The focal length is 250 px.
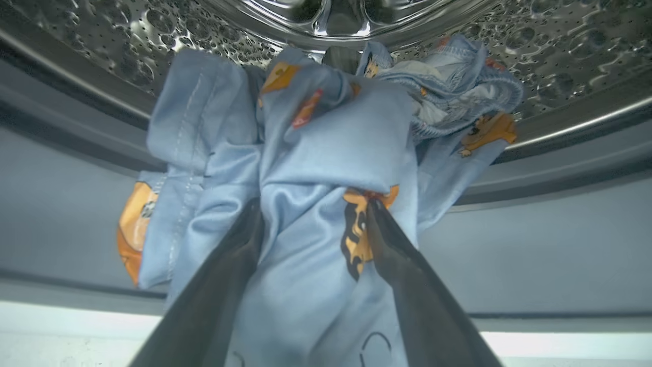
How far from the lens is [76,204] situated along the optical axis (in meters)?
0.112
